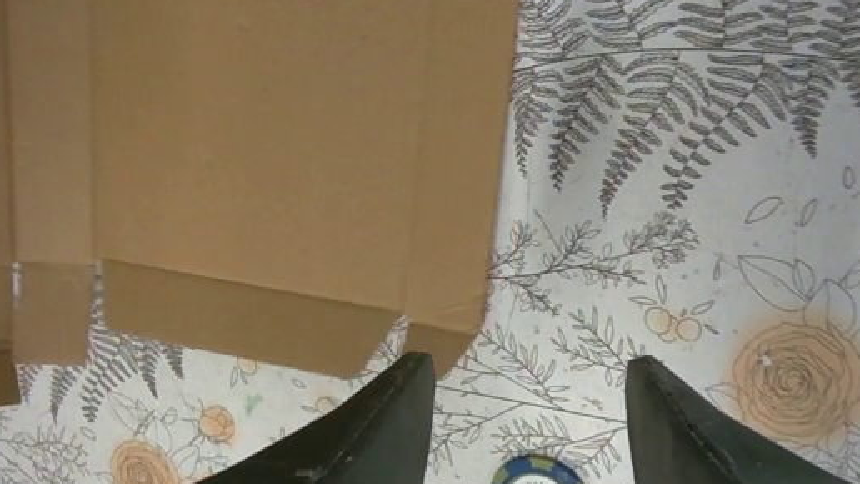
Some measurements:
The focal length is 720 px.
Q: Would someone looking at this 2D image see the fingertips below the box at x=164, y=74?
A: Yes
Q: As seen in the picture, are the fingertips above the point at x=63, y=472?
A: Yes
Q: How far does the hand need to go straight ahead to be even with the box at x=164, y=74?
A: 0.129 m
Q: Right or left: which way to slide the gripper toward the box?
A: Left
